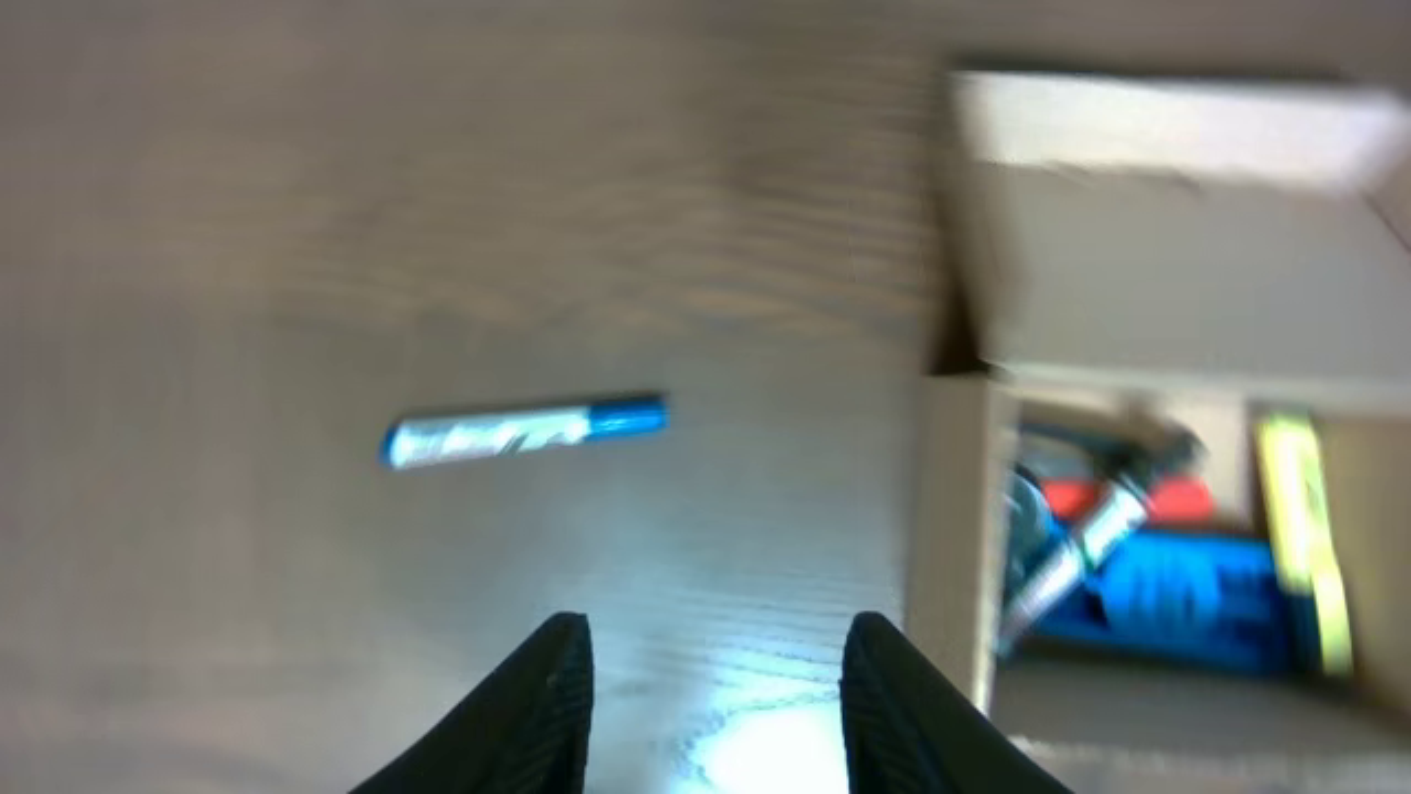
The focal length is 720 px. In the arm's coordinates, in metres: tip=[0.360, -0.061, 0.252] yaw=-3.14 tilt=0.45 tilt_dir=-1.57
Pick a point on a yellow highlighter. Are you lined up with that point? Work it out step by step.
Yellow highlighter: at (1290, 459)
Going straight down, the gripper lands at: (708, 462)
Error right in the picture: about 0.269 m
Error up in the picture: about 0.008 m
Picture right, in the arm's axes = (cos(yaw), sin(yaw)) = (cos(-3.14), sin(-3.14)) = (-1.000, -0.002)
Picture up, in the arm's axes = (-sin(yaw), cos(yaw)) = (0.002, -1.000)
Move = error right * picture right + error up * picture up = 0.269 * (-1.000, -0.002) + 0.008 * (0.002, -1.000) = (-0.269, -0.009) m
New position = tip + move = (0.360, -0.061) + (-0.269, -0.009) = (0.091, -0.070) m
Length of the move = sqrt((-0.269)^2 + (-0.009)^2) = 0.269 m
Lined up (within 0.02 m)? 0.269 >= 0.02, so no
